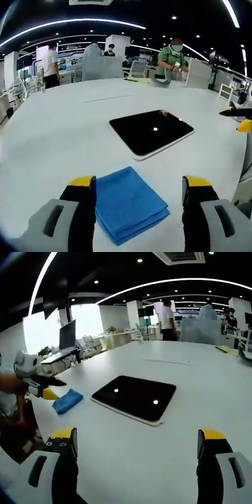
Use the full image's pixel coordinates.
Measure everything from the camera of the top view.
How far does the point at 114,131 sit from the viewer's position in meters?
0.286

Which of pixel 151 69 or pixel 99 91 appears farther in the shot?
pixel 151 69

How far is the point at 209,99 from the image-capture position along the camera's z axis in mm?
761

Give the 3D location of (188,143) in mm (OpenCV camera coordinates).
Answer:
(166, 45, 260)

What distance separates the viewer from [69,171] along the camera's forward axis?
179mm

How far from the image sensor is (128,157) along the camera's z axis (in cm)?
21.9

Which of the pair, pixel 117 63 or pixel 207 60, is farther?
pixel 207 60

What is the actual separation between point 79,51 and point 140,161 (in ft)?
23.115

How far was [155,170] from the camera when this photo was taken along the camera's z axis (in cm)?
19.2

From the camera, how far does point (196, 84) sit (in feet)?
3.671

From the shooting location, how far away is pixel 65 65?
4.683m

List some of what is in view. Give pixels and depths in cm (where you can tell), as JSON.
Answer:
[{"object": "dark rectangular mirror", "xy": [151, 131]}, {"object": "white table", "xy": [56, 131], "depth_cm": 28.0}, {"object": "blue folded cleaning cloth", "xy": [128, 203], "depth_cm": 12.5}]

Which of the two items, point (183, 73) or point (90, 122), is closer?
point (90, 122)

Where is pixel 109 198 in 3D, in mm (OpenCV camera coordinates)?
(-26, 101, 132)

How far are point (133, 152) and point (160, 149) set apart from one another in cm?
6.4

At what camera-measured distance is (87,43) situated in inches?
191.71

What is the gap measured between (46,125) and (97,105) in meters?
0.221

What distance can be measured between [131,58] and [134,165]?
4514 millimetres
